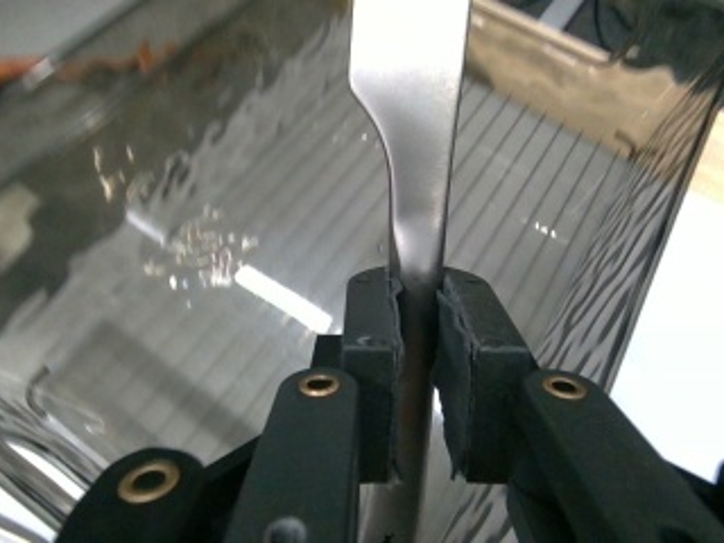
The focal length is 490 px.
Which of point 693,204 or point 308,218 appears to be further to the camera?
point 693,204

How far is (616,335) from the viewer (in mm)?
122

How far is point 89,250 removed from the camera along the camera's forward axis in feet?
0.650

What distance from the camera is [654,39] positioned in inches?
8.13

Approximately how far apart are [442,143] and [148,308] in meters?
0.150

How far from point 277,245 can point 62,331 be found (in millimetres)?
87

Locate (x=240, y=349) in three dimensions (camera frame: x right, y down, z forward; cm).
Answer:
(-4.6, 2.9, 18.6)

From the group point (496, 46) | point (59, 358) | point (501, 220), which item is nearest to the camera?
point (59, 358)

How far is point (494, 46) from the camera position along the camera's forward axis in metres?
0.247

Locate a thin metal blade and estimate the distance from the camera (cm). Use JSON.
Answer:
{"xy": [410, 136], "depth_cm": 8.1}

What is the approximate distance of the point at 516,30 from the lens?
9.40 inches

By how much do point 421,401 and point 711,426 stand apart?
0.157 meters

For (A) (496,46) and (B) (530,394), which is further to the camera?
(A) (496,46)

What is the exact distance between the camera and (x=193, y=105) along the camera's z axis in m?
0.226

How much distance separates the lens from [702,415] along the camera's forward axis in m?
0.188

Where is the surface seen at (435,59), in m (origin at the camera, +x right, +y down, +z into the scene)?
(0.012, -0.033, 0.077)

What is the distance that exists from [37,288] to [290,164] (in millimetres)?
114

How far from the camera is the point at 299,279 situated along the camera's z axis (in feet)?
0.653
